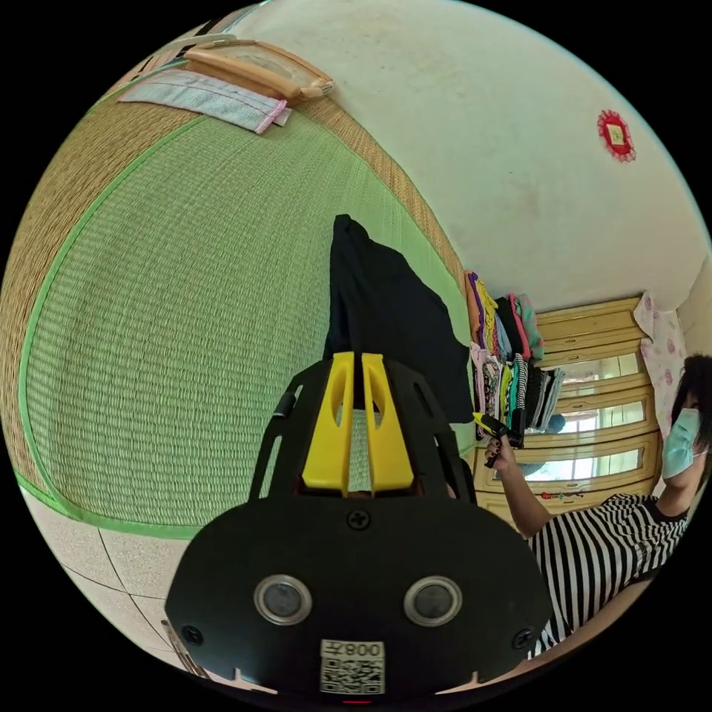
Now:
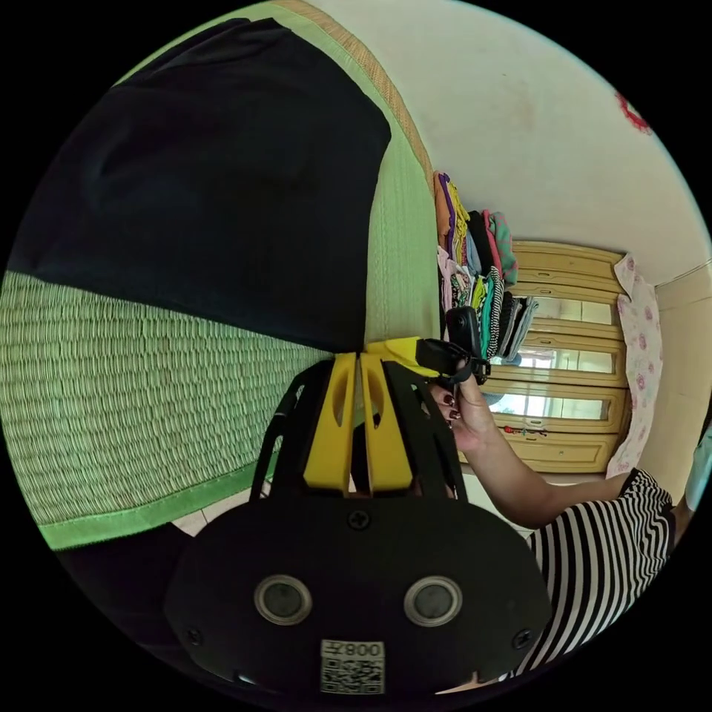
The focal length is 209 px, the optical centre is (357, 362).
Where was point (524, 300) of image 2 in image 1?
[552, 372]
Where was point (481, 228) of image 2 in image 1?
[509, 311]
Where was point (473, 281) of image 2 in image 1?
[501, 368]
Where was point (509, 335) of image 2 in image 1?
[541, 406]
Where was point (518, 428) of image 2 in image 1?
[555, 493]
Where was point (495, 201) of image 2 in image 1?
[518, 285]
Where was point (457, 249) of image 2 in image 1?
[487, 340]
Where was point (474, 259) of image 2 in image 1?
[504, 342]
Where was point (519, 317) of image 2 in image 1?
[549, 388]
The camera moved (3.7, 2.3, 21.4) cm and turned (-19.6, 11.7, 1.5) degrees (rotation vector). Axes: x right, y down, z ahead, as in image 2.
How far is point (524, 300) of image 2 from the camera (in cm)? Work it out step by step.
In image 1: (552, 372)
Lens distortion: too large to triangulate
Depth: about 99.8 cm
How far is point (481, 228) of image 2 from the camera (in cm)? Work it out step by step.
In image 1: (509, 311)
Lens distortion: too large to triangulate
Depth: about 92.9 cm
